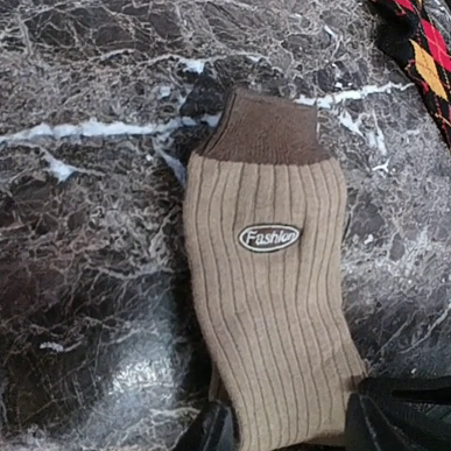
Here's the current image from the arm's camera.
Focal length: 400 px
<question>Compared with the tan sock at 265,203, does the argyle sock at 410,40 need the focus ring turned more toward minimum focus?</question>
<answer>no</answer>
<question>Excluding the object nearer the right edge of the view, which one remains, the tan sock at 265,203 or the argyle sock at 410,40?</question>
<answer>the tan sock</answer>
<question>If a tool sits on the left side of the argyle sock at 410,40 in the camera's view and pushes it sideways, will the argyle sock at 410,40 move away from the gripper?</question>
<answer>yes</answer>
